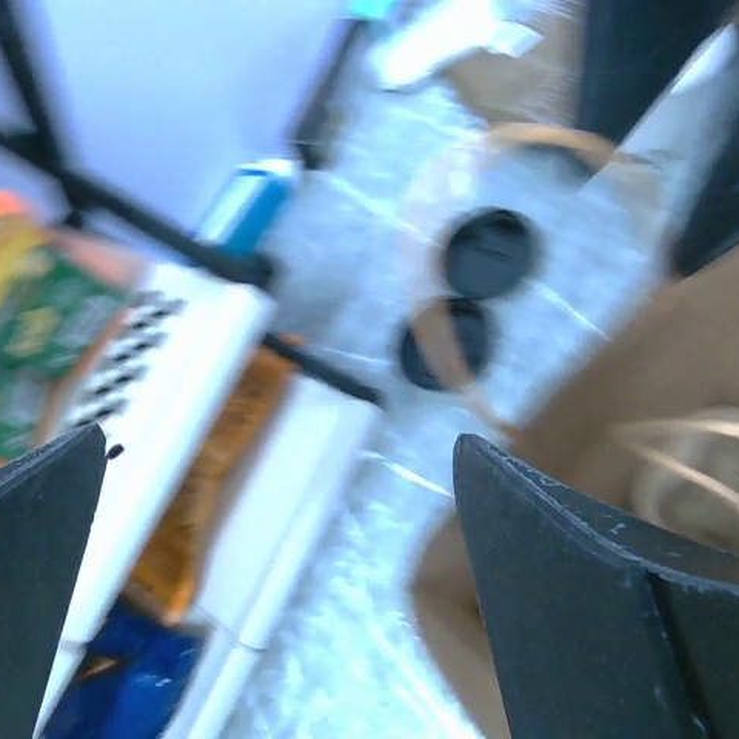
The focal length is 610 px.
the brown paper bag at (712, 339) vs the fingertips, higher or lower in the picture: higher
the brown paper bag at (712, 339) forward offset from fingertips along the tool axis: 12 cm
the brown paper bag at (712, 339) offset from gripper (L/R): right by 20 cm
